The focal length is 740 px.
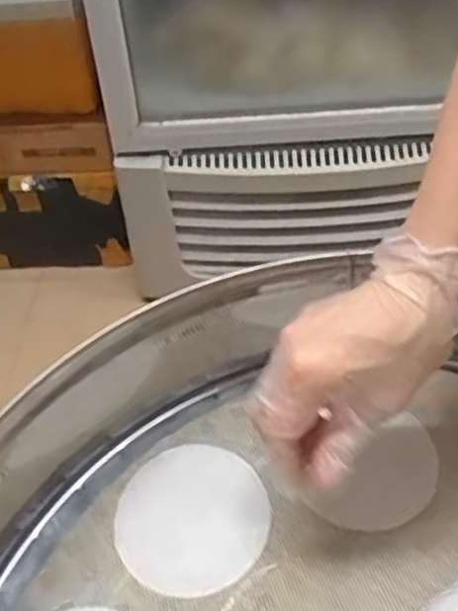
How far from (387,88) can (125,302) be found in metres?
0.60

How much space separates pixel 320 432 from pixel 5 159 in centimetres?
103.7

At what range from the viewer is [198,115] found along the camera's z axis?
3.703 ft

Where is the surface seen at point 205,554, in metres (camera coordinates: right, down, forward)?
(-0.014, 0.147, 0.477)

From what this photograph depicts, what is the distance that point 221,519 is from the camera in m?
0.49

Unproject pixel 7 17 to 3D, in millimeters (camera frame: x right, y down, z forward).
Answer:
(-331, -428, 1047)

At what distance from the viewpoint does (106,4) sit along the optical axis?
1009 millimetres

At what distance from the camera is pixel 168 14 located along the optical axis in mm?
1051

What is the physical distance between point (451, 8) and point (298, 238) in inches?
18.04

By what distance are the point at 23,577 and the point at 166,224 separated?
829 millimetres

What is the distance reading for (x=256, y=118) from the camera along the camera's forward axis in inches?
44.96

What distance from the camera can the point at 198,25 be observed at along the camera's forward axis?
1.07 meters

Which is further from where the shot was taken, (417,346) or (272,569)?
(272,569)

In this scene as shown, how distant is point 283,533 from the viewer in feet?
1.58

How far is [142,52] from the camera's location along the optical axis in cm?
106.9

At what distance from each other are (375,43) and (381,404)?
2.855 feet

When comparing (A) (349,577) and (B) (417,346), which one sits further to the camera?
(A) (349,577)

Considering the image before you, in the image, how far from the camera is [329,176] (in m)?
1.19

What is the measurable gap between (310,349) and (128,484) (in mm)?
186

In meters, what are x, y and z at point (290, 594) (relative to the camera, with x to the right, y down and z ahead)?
(0.036, 0.164, 0.461)

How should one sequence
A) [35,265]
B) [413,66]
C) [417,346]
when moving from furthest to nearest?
[35,265], [413,66], [417,346]

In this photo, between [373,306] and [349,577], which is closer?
[373,306]

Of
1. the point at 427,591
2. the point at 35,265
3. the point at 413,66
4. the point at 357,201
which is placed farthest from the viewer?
the point at 35,265
